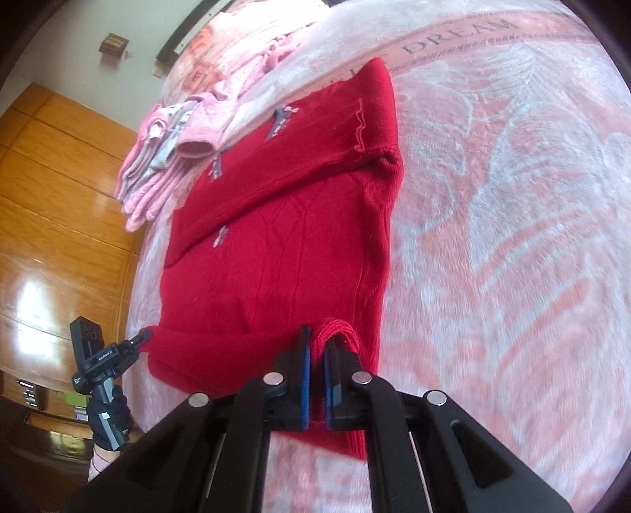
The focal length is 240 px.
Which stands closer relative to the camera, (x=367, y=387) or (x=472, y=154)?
(x=367, y=387)

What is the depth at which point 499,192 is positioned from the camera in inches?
4.51

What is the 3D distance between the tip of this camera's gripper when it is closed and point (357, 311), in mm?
39

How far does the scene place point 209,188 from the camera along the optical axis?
36.0 centimetres

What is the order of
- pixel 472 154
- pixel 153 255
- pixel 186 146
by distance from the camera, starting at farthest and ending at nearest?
pixel 153 255, pixel 186 146, pixel 472 154

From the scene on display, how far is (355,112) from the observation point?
203 millimetres

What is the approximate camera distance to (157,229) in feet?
1.94

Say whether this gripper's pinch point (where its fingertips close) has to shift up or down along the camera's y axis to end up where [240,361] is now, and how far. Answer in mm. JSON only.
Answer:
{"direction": "down", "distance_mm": 28}

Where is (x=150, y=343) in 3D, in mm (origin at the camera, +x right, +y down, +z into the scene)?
(-255, 115, 299)

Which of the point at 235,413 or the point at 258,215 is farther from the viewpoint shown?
the point at 258,215

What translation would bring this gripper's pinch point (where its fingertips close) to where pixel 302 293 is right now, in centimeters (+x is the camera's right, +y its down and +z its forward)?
(-1.1, -1.7, 6.2)

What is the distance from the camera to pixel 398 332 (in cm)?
13.5

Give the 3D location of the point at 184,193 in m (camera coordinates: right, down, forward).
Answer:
(-0.328, -0.188, 0.525)

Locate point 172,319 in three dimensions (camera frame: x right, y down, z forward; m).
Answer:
(-0.228, 0.081, 0.334)

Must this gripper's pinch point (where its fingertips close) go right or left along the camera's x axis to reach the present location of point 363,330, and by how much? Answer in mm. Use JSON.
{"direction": "right", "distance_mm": 29}

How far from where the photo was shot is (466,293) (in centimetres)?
11.6

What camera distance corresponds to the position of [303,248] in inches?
8.11

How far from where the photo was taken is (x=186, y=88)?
0.61m

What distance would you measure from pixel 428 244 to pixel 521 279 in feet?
0.21

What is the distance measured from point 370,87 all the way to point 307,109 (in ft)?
0.37

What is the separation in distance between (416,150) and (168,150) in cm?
63.0

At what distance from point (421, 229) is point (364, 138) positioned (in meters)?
0.10

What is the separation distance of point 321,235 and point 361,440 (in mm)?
153

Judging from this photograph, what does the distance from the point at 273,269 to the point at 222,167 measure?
0.939ft

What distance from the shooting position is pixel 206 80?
57.5 centimetres

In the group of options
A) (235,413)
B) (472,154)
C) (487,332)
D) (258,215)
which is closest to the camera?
(235,413)

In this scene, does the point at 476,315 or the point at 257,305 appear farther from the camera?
the point at 257,305
